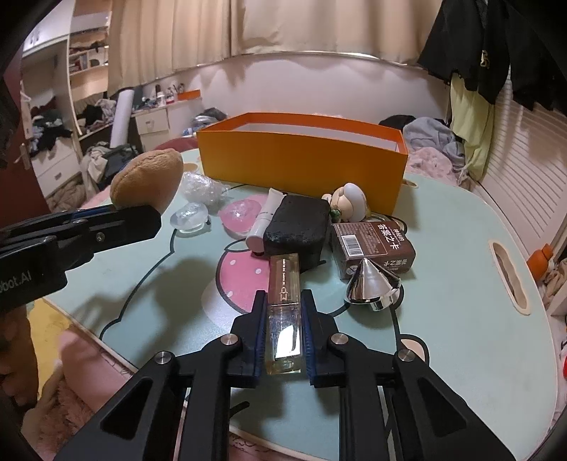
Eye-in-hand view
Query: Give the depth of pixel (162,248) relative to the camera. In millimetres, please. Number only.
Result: 171
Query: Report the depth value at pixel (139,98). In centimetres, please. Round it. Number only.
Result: 143
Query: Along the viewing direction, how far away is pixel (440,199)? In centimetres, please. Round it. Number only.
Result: 24
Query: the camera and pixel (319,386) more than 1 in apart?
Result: Yes
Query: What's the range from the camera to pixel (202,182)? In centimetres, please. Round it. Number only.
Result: 20
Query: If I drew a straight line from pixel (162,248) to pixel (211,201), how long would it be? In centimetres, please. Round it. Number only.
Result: 7
